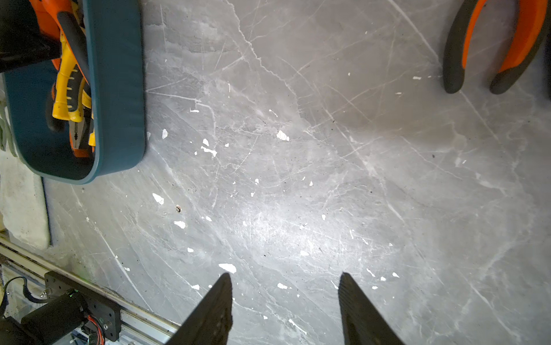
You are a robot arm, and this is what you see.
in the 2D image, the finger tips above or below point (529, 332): above
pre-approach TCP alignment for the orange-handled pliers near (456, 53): right by 13.4 centimeters, up by 9.9 centimeters
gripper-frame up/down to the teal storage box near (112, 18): up by 13.4 centimeters
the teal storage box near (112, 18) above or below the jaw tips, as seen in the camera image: above
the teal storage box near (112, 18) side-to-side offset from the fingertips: left by 18.5 centimeters
